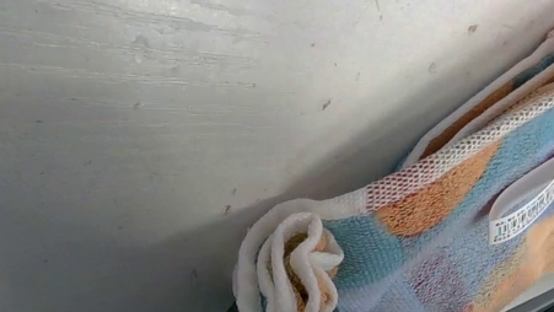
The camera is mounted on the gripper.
Ignoring sideways offset, the barcode label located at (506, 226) is ahead of the fingertips along the gripper's pointing direction by 28 mm.
In the gripper's forward direction, the gap from the tips to the patterned towel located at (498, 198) measures 28 mm.
Relative to my fingers, the patterned towel is on my right.
Horizontally, the barcode label is offset from the gripper to the right.
